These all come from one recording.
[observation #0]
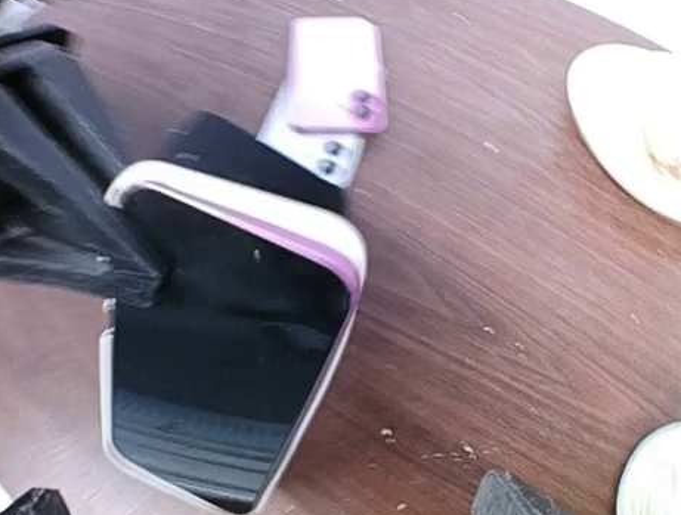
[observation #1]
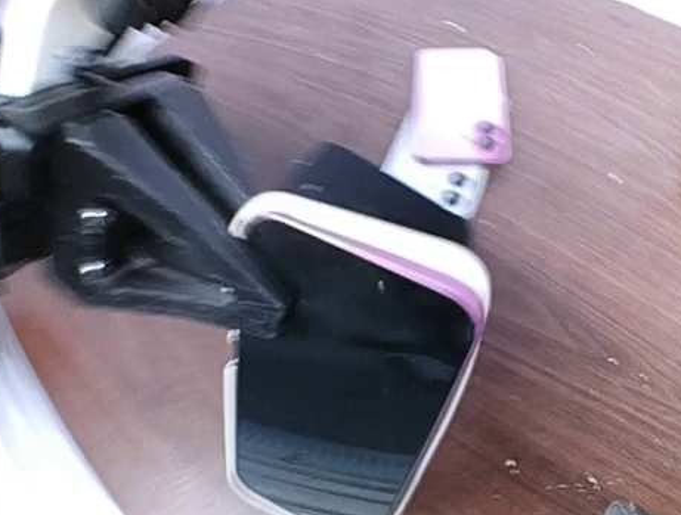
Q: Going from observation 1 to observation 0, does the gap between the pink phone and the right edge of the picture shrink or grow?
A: grow
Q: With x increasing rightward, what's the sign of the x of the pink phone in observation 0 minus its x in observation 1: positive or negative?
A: negative
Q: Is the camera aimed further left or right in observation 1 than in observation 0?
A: left
